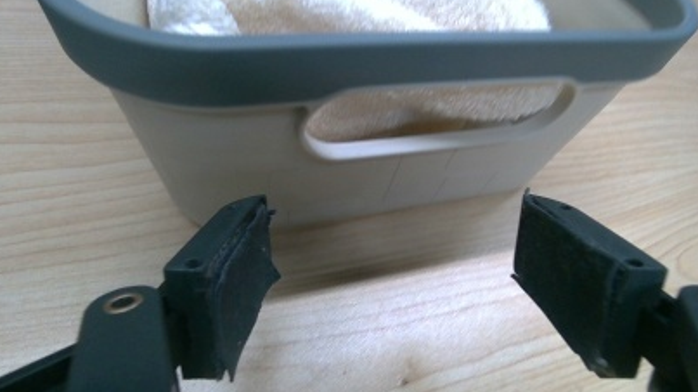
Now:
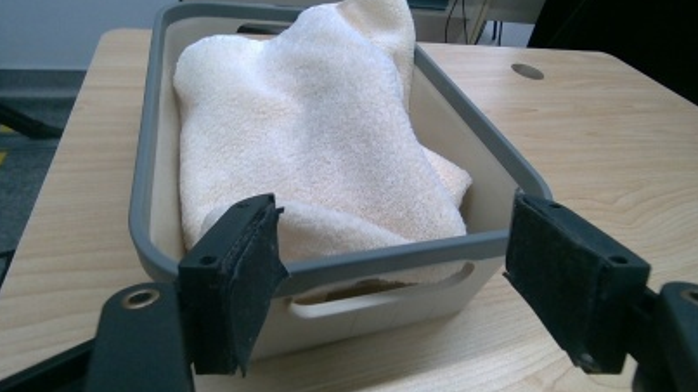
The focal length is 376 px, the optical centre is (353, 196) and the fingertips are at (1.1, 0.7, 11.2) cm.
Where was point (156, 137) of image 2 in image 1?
out of view
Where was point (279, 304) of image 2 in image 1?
[287, 131]
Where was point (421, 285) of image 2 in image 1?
[494, 126]
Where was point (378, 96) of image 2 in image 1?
out of view
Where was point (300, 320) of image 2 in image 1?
[319, 162]
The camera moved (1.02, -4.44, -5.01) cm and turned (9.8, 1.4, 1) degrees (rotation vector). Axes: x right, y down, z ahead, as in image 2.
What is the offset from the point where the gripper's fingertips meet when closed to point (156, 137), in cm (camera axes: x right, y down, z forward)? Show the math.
In image 1: out of view, so can't triangulate
Depth by eye ≈ 18.3 cm
Right of the camera = (x − centre x) × depth ÷ focal length = (156 − 353) × 18.3 ÷ 376 = -9.6 cm
Down from the camera = (y − centre y) × depth ÷ focal length = (137 − 196) × 18.3 ÷ 376 = -2.9 cm
From the fingertips = (right, down, depth) − fingertips = (-9.6, -2.9, 18.3) − (1.1, 0.7, 11.2) = (-10.7, -3.6, 7.1) cm
Between the fingers? no
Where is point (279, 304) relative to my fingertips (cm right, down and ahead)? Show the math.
In image 1: (287, 131)
Lens distortion: small
Corrected for the turn = (287, 131) rotated by (-9.8, -1.4, -1) degrees = (278, 197)
Disparity in y = 197 − 304 = -107 px
Pixels from centre = 197 − 196 = 1 px
Depth = (focal length × move down − pixels from centre × move ahead) ÷ disparity = (376 × (-4.44) − 1 × (-5.01)) ÷ (-107) = (-1669.44 − (-5.01)) ÷ (-107) = -1664.43 ÷ (-107) = 15.6 cm
Right of the camera = (x − centre x) × depth ÷ focal length = (279 − 353) × 15.6 ÷ 376 = -3.1 cm
Down from the camera = (y − centre y) × depth ÷ focal length = (304 − 196) × 15.6 ÷ 376 = 4.5 cm
From the fingertips = (right, down, depth) − fingertips = (-3.1, 4.5, 15.6) − (1.1, 0.7, 11.2) = (-4.2, 3.8, 4.4) cm
Between the fingers? no
